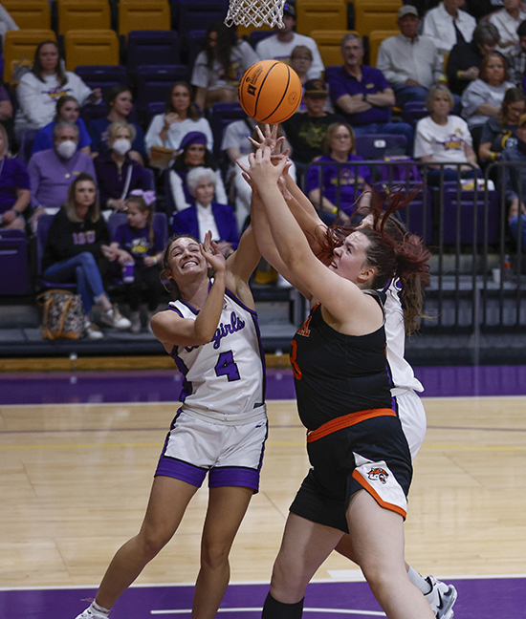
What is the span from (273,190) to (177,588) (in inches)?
102

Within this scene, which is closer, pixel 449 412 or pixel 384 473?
pixel 384 473

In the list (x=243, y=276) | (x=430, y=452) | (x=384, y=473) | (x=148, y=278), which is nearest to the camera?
(x=384, y=473)

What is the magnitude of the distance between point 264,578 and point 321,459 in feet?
6.62

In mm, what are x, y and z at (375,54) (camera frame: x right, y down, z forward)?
(1355, -3074, 20332)

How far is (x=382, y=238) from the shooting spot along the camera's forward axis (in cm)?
572

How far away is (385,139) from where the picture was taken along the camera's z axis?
17.4 m

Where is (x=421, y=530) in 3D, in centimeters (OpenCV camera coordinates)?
(80, 112, 855)

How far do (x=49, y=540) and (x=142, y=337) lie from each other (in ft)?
22.7

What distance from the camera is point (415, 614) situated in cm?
482

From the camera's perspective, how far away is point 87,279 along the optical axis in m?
14.8

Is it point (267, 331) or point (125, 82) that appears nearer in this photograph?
point (267, 331)

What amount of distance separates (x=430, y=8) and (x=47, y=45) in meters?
6.48

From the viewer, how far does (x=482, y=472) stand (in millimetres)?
10237

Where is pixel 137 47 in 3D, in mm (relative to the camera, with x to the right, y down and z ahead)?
(-1454, -3036, 19497)

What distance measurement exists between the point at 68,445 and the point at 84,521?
2469 millimetres

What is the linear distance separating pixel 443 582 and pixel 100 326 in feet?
27.6

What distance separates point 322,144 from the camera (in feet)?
54.9

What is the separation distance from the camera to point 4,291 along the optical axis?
50.3 ft

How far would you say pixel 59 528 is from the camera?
28.1 ft

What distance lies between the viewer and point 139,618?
668 centimetres

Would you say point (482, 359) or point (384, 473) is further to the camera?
point (482, 359)

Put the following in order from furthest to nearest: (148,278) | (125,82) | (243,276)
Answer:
(125,82)
(148,278)
(243,276)
